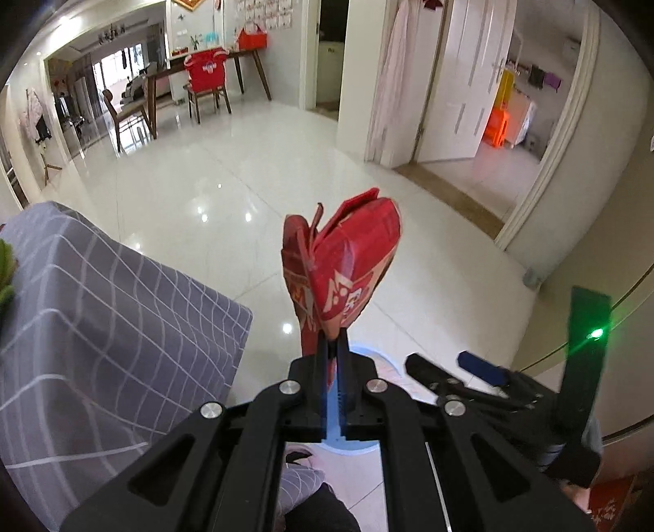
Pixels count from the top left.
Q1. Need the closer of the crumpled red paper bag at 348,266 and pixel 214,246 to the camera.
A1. crumpled red paper bag at 348,266

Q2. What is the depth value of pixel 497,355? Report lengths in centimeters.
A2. 81.8

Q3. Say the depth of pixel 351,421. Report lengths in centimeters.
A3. 6.7

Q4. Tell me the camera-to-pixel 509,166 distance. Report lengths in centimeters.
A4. 201.4

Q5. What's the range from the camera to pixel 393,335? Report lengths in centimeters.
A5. 86.4

